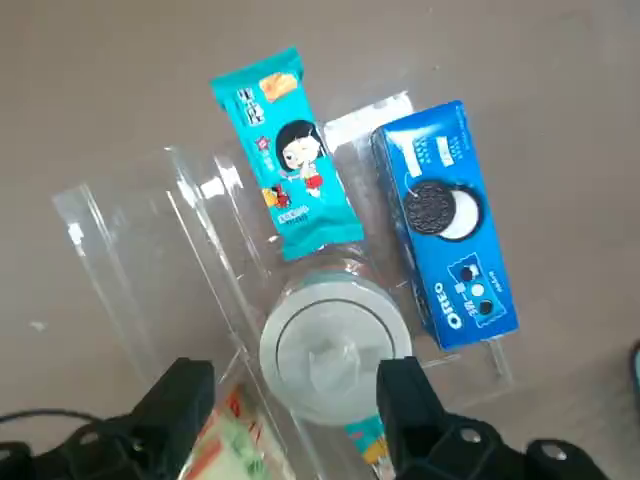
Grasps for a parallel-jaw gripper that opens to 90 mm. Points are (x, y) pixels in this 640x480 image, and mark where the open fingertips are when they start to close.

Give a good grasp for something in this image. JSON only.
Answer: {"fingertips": [[246, 182], [340, 145]]}

